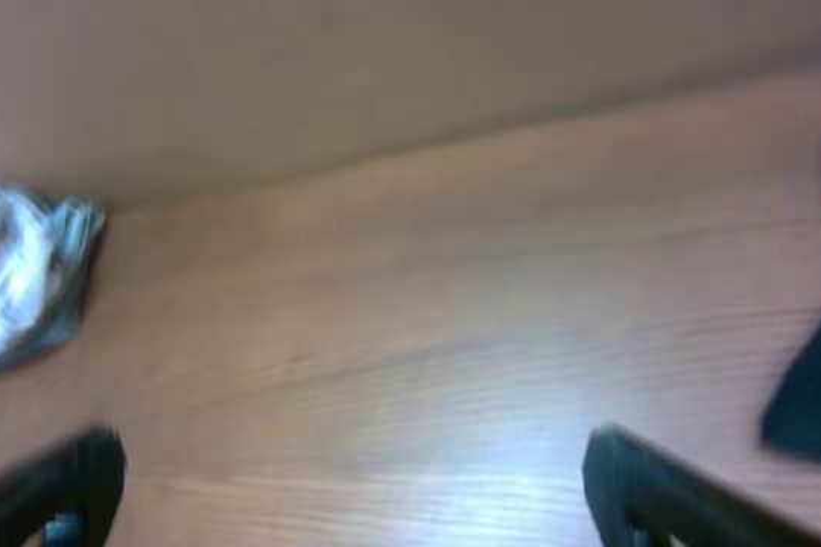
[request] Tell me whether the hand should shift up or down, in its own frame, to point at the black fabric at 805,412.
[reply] Down.
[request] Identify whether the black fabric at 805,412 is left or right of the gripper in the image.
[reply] Right.
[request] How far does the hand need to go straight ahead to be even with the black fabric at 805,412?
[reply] 20.2 cm.
